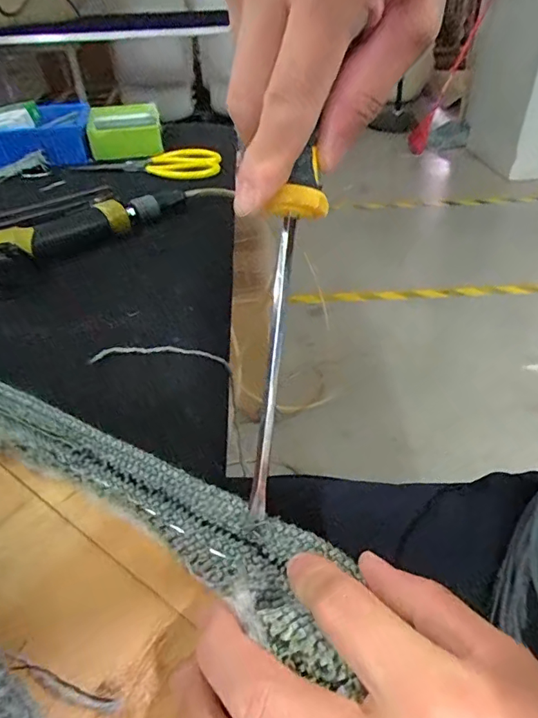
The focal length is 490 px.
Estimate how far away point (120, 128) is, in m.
0.771
